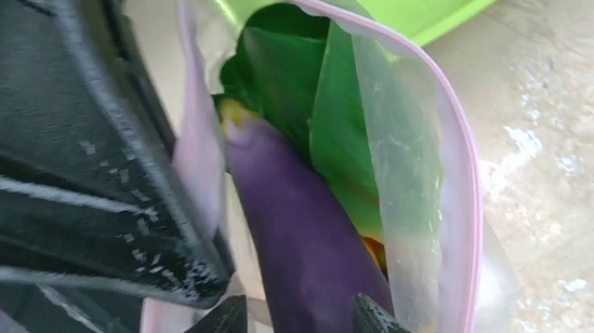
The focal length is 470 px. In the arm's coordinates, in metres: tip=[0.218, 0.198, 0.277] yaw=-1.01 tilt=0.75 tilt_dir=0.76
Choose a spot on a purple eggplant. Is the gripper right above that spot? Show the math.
Purple eggplant: at (318, 268)
Going straight down, the gripper lands at: (299, 301)
Error right in the image ≈ 0.006 m
Error up in the image ≈ 0.009 m
Image right, in the arm's axes = (cos(yaw), sin(yaw)) = (cos(-1.01), sin(-1.01)) = (0.532, -0.847)
Image up, in the arm's axes = (-sin(yaw), cos(yaw)) = (0.847, 0.532)
Move = error right × image right + error up × image up = 0.006 × (0.532, -0.847) + 0.009 × (0.847, 0.532) = (0.011, 0.000) m
New position = tip + move = (0.218, 0.198) + (0.011, 0.000) = (0.229, 0.198) m
Distance to move = √(0.011² + 0.000²) = 0.011 m
Lined up (within 0.02 m)? 0.011 < 0.02, so yes
